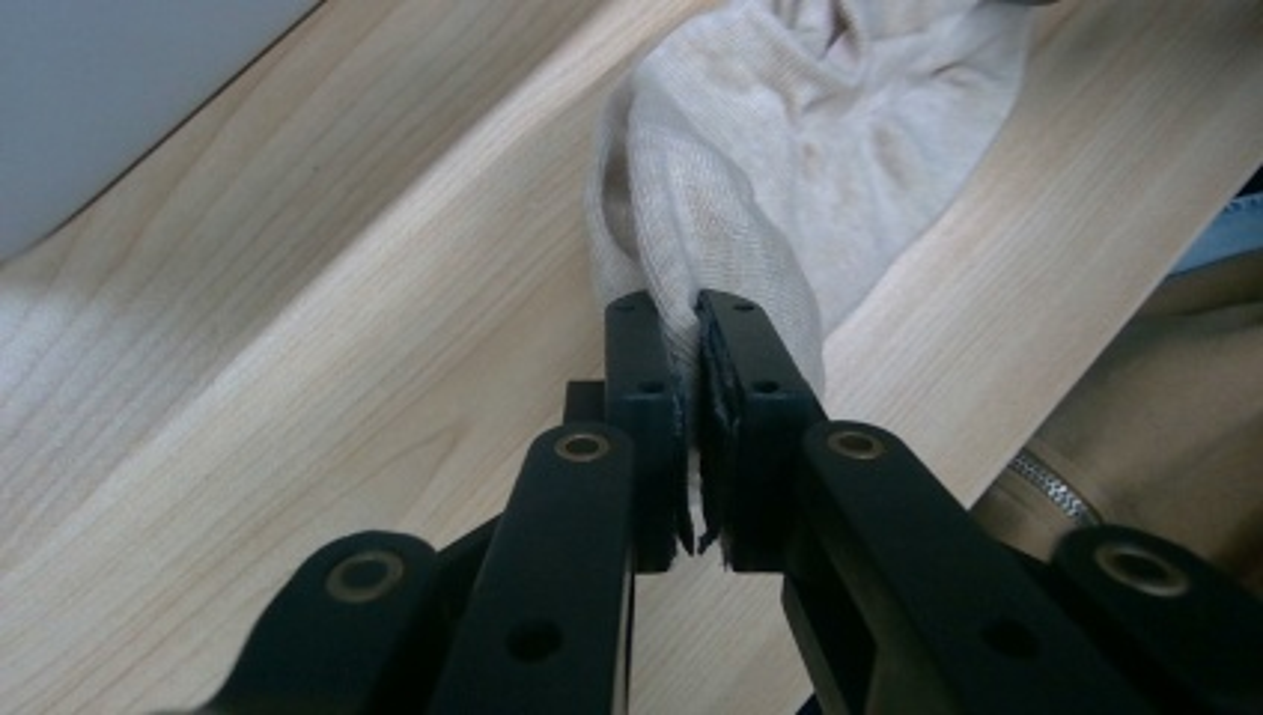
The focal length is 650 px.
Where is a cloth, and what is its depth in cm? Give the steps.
Location: (805, 117)
Endpoints: (648, 54), (917, 236)
Apparent size = √((917 - 648)² + (236 - 54)²) = 325 px
Real size ≈ 9.0 cm
Depth = focal length × real size / apparent size = 650 × 9.0 / 325 = 18.0 cm
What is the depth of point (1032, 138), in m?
0.20
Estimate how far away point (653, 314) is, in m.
0.11
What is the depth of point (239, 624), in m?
0.15
